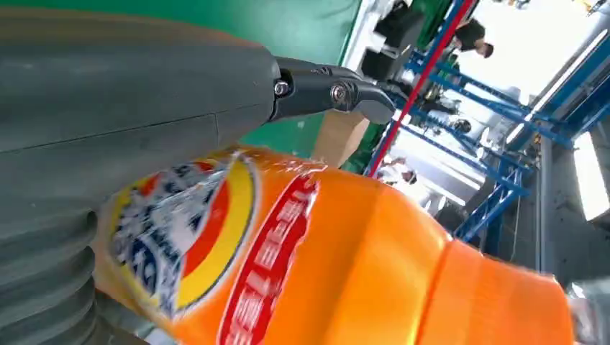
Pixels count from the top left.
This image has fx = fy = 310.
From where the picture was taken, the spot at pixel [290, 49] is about 58.3 cm away.
